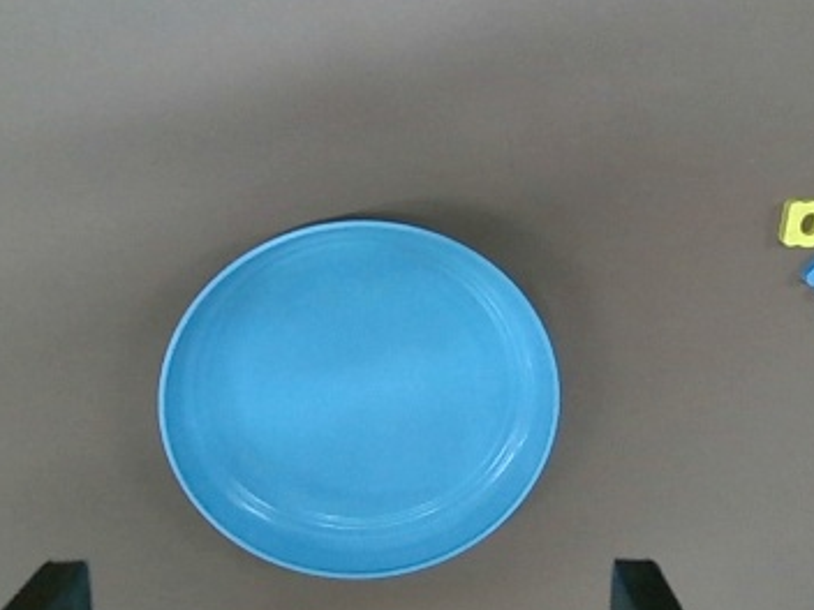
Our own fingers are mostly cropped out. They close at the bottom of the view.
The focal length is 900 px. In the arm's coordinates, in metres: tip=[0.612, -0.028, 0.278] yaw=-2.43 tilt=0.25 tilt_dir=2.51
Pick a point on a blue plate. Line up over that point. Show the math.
Blue plate: pixel (359, 377)
Where the gripper would land: (352, 179)
Offset right in the picture ≈ 0.000 m
Offset up in the picture ≈ -0.103 m
Picture right, in the arm's axes = (cos(yaw), sin(yaw)) = (cos(-2.43), sin(-2.43)) = (-0.757, -0.653)
Picture up, in the arm's axes = (-sin(yaw), cos(yaw)) = (0.653, -0.757)
Move = offset right × picture right + offset up × picture up = 0.000 × (-0.757, -0.653) + (-0.103) × (0.653, -0.757) = (-0.067, 0.078) m
New position = tip + move = (0.612, -0.028) + (-0.067, 0.078) = (0.545, 0.050) m
Length of the move = √((-0.067)² + 0.078²) = 0.103 m
Lined up before moving (within 0.02 m)? 0.103 ≥ 0.02, so no
